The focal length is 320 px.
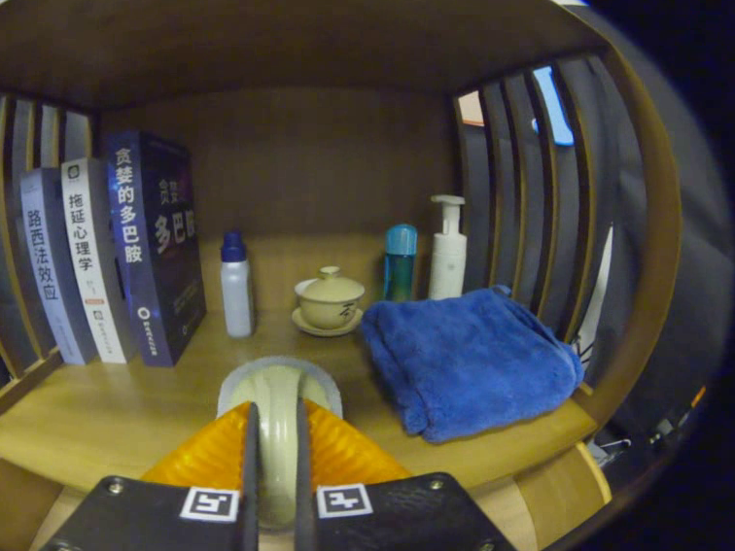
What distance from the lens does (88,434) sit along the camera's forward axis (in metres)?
0.144

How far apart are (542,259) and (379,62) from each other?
301 mm

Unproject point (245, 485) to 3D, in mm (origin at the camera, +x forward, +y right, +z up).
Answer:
(68, -30, -70)

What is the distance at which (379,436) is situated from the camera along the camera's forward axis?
0.680 feet

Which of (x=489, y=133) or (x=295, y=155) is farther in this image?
(x=295, y=155)

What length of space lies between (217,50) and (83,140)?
249 mm

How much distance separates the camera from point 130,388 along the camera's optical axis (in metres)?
0.216

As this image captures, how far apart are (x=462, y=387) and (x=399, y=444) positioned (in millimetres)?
64

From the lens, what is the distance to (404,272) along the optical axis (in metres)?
0.364

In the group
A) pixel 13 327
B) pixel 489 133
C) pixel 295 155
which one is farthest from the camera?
pixel 295 155

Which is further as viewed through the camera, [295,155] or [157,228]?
[295,155]

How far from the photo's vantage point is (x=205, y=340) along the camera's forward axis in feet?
1.068

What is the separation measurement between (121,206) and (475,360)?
0.331m

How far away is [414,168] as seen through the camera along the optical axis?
436 millimetres

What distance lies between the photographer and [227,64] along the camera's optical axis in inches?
10.06

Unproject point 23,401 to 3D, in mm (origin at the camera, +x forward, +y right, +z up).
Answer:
(137, -306, -141)

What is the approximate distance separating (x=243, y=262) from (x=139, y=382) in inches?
7.21

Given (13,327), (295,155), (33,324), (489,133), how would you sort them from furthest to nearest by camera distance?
(295,155), (489,133), (33,324), (13,327)

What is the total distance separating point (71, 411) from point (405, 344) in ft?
0.991

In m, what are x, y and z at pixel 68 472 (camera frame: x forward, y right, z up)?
(0.099, -0.188, -0.161)

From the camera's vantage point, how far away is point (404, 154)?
0.426 meters

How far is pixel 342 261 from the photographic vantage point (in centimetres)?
44.5

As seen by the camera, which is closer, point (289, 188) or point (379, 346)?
point (379, 346)
